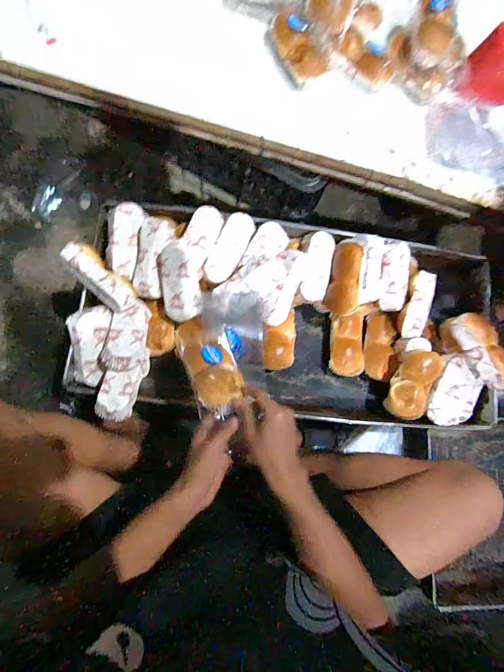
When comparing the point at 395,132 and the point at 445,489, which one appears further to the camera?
the point at 395,132

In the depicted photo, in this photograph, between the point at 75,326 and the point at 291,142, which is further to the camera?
the point at 291,142

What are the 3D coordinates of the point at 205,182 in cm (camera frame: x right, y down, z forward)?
(-11.5, -38.1, 78.4)

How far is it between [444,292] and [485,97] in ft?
1.371

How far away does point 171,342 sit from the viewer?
629mm

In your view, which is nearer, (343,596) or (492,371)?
(343,596)

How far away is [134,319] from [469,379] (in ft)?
2.094

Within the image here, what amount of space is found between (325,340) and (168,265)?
36.4cm

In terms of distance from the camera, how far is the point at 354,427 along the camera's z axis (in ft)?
2.438

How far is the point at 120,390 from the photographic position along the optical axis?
0.531m

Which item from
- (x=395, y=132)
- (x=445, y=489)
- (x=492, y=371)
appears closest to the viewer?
(x=445, y=489)

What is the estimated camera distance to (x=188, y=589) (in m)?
0.358

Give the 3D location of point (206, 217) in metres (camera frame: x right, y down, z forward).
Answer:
(-0.087, -0.228, 0.608)

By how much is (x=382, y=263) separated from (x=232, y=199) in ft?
1.296

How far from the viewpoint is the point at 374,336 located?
681 millimetres

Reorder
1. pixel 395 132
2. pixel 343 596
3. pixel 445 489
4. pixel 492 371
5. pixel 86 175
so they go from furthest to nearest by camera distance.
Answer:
1. pixel 86 175
2. pixel 395 132
3. pixel 492 371
4. pixel 445 489
5. pixel 343 596

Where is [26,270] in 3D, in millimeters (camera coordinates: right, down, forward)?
(-601, -173, 842)

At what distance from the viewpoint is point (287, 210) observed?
70.4 centimetres

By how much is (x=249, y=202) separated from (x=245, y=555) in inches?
27.46

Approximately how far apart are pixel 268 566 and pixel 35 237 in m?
0.912

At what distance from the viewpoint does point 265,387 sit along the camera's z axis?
657 millimetres

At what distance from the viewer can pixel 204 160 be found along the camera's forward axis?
0.743m

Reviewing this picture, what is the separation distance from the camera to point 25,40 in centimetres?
54.7
